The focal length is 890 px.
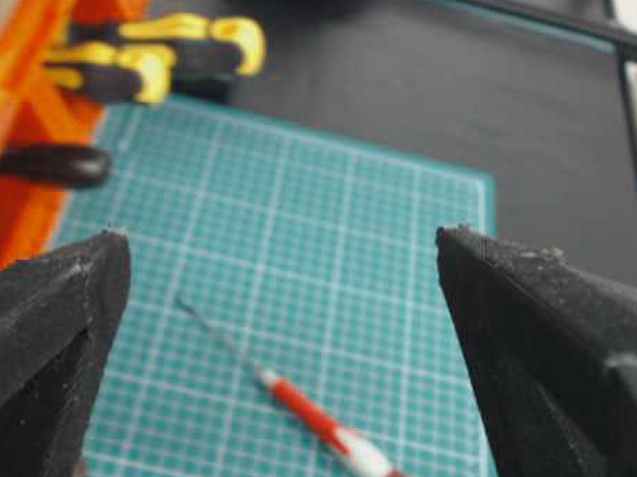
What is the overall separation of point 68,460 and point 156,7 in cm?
64.0

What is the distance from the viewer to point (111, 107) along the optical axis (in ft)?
2.095

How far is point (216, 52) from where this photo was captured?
0.410 metres

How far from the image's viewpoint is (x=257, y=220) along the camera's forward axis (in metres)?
0.602

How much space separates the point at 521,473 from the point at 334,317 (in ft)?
1.405

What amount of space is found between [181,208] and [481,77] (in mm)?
319

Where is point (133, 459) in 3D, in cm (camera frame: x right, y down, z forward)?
(-9.8, 11.7, 47.5)

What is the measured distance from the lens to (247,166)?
2.073 ft

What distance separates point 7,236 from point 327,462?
22.7 centimetres

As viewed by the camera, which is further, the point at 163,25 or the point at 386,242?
the point at 386,242

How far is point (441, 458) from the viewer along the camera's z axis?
518 millimetres

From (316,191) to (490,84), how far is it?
0.228 meters

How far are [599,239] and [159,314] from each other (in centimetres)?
34.4

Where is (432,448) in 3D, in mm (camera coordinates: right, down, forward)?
(66, 121, 521)

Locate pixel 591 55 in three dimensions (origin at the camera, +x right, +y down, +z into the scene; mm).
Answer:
(257, -172, 839)

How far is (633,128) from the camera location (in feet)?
2.554

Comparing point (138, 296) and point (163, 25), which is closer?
point (163, 25)

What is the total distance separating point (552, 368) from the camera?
10.5cm

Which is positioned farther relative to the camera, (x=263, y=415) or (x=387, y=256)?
(x=387, y=256)

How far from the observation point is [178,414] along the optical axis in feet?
1.632

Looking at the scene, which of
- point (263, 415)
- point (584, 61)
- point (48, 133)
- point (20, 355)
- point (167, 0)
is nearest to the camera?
point (20, 355)

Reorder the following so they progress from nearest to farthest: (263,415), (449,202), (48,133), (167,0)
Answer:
(48,133) → (263,415) → (449,202) → (167,0)

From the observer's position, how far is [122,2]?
44.8 centimetres
